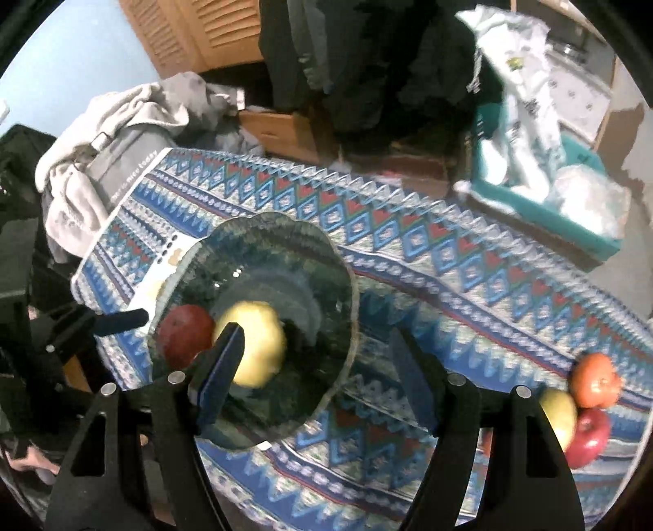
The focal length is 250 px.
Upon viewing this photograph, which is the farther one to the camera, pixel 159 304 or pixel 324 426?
pixel 159 304

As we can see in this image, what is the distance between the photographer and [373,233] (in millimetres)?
278

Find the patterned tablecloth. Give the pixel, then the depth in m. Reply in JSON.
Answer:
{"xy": [469, 286], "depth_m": 0.223}

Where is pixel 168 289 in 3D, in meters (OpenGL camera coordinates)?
(-0.208, -0.035, -0.312)

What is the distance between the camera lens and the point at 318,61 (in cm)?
36.9

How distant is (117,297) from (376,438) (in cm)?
43.5

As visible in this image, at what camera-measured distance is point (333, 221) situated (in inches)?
11.83

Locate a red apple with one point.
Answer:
[589,437]

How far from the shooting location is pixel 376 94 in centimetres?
38.5

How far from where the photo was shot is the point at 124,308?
319 millimetres

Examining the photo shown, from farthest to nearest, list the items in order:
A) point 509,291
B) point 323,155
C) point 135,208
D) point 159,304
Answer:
1. point 323,155
2. point 135,208
3. point 159,304
4. point 509,291

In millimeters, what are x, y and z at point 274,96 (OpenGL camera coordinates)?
(-101, 408, -509)

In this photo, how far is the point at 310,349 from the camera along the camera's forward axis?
0.232 metres

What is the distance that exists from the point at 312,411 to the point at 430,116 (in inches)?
21.48

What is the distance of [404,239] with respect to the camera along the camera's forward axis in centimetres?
25.1

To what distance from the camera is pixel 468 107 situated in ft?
1.132

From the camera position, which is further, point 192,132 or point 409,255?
point 192,132

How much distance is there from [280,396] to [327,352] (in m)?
0.064

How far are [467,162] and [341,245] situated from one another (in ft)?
0.986
